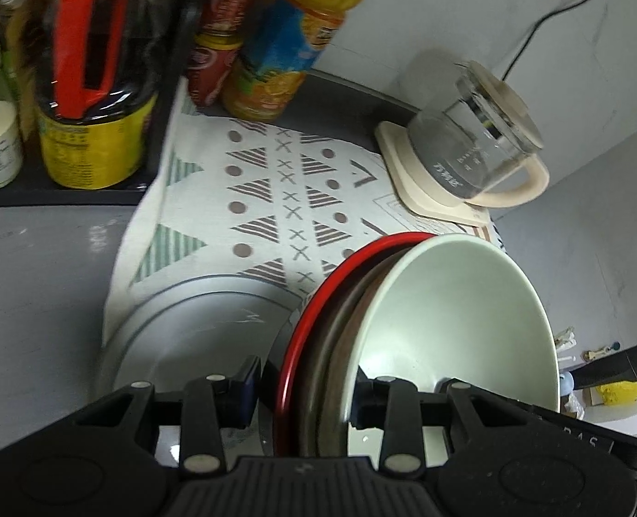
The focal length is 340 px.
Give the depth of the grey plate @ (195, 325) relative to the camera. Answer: 9.3 inches
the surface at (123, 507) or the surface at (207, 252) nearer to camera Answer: The surface at (123, 507)
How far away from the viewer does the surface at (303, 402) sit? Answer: 4.0 inches
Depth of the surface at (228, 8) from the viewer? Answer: 10.0 inches
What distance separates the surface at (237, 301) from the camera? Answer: 10.1 inches
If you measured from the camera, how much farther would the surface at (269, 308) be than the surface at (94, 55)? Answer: 4.7 inches
